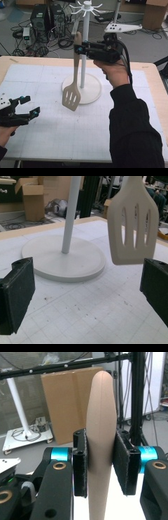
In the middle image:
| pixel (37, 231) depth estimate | 0.486 meters |
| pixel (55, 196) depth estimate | 2.937 meters |
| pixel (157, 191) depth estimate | 3.574 meters |
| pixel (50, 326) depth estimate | 0.218 meters |
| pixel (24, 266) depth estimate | 0.086 meters |
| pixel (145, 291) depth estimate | 0.102 meters |
